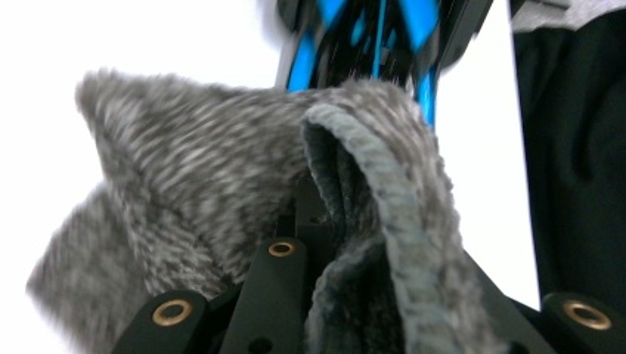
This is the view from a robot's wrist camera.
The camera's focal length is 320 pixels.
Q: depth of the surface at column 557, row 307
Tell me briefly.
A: Approximately 2.4 inches.
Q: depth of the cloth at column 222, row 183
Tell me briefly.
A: Approximately 4.1 inches.
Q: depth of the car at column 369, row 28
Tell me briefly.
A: Approximately 5.4 inches.
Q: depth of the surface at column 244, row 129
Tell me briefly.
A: Approximately 4.4 inches.
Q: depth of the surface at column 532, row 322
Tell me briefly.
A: Approximately 2.5 inches.
